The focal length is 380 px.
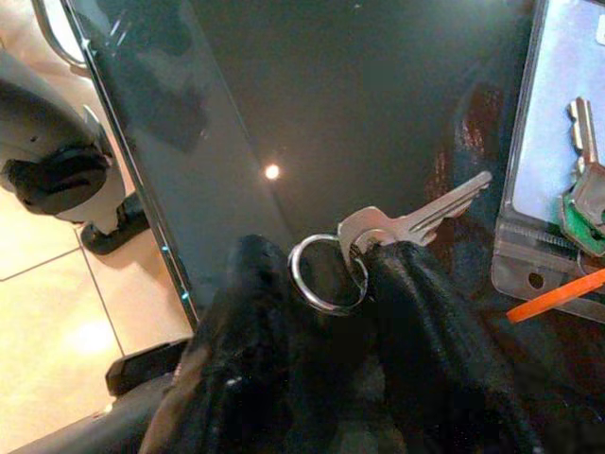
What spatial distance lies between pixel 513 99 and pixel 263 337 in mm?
115

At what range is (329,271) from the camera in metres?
0.11

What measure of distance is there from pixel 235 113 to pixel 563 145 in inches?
4.05

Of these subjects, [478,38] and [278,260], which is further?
[478,38]

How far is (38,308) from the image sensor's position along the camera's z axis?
0.67 meters

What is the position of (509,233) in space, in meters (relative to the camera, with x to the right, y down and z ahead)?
(0.063, 0.003, 0.115)

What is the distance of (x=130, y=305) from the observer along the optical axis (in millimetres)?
669

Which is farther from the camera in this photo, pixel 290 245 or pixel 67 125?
pixel 67 125

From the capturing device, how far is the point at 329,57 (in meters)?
0.13

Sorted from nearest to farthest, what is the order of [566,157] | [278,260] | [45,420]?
[278,260]
[566,157]
[45,420]

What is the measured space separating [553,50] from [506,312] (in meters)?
0.09

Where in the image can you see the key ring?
(327,273)

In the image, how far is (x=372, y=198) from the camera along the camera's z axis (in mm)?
114

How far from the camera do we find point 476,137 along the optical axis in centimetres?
12.3

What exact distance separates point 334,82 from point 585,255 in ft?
0.31

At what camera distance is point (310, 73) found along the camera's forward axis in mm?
126

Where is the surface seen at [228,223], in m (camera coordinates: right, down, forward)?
(-0.021, 0.001, 0.110)

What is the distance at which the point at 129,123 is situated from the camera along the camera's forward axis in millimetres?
117
